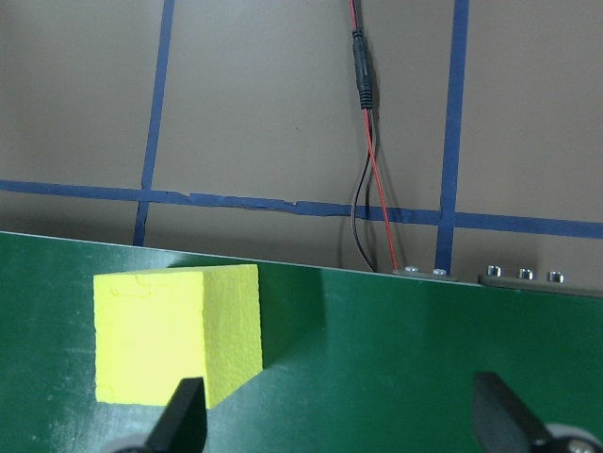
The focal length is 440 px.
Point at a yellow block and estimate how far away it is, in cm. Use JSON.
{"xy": [171, 325], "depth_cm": 19.7}
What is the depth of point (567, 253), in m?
0.274
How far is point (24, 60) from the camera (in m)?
0.415
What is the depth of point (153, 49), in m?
0.375
